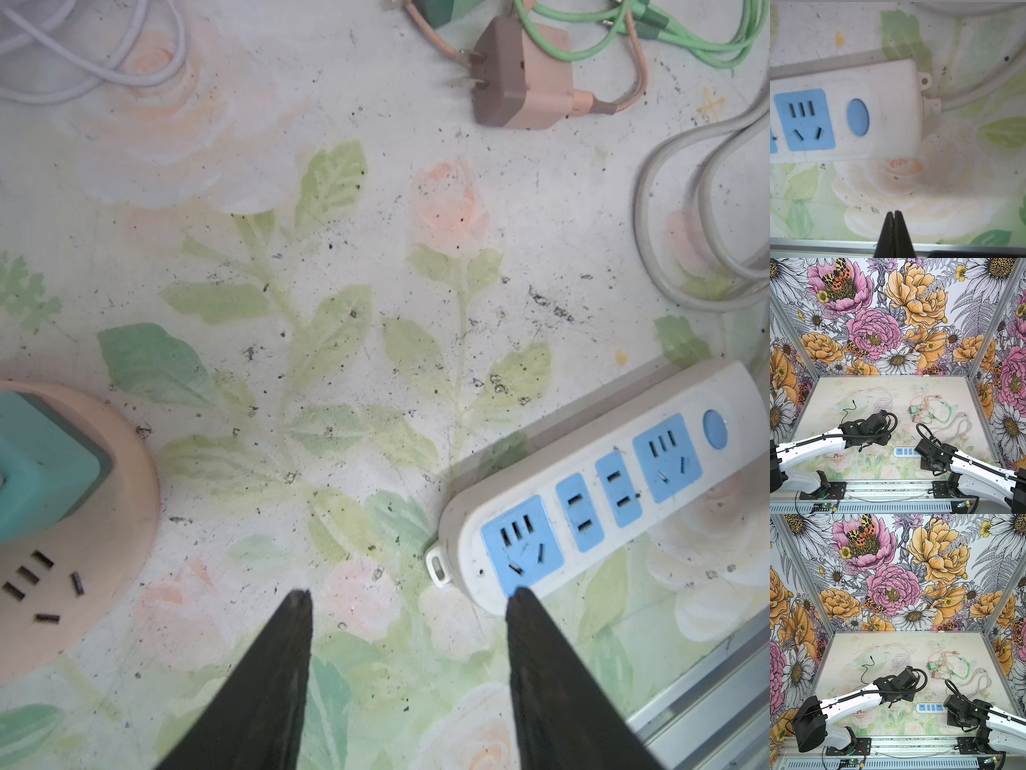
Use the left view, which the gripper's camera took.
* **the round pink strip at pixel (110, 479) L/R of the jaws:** Left.
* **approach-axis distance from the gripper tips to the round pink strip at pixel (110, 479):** 0.065 m.
